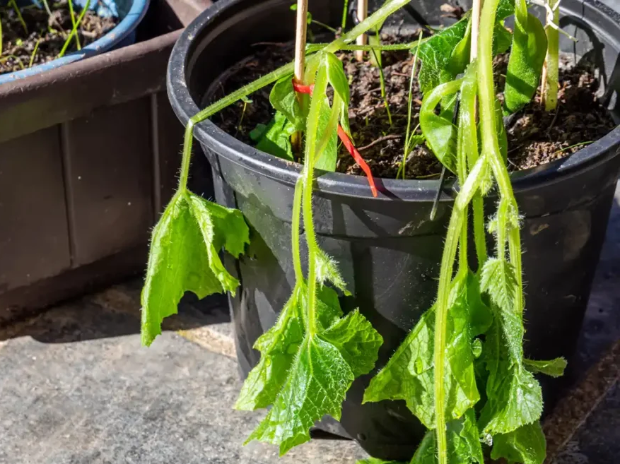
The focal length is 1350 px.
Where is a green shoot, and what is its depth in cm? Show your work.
Location: (409, 114)
Edge pixels: (402, 178), (419, 30)
Span in the image = sqrt((419 - 402)^2 + (178 - 30)^2) = 149 px
True span: about 8.9 cm
Distance from the camera = focal length * true span / span in the image = 1350 * 8.9 / 149 = 80.6 cm
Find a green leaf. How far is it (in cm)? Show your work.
Location: (307, 368)
Edge pixels: (261, 441), (355, 310)
Span in the image = sqrt((355 - 261)^2 + (441 - 310)^2) = 161 px
True span: about 9.0 cm
Distance from the camera = focal length * true span / span in the image = 1350 * 9.0 / 161 = 75.5 cm
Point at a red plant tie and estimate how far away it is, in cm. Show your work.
Location: (344, 140)
Edge pixels: (295, 80), (377, 195)
Span in the image = sqrt((377 - 295)^2 + (195 - 80)^2) = 141 px
True span: about 8.0 cm
Distance from the camera = focal length * true span / span in the image = 1350 * 8.0 / 141 = 76.6 cm
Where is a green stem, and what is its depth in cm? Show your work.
Location: (310, 190)
Edge pixels: (310, 331), (320, 66)
Span in the image = sqrt((320 - 310)^2 + (331 - 66)^2) = 265 px
True span: about 14.2 cm
Distance from the camera = focal length * true span / span in the image = 1350 * 14.2 / 265 = 72.3 cm
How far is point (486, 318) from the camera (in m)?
0.739
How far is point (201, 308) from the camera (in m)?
1.017
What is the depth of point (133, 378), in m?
0.951
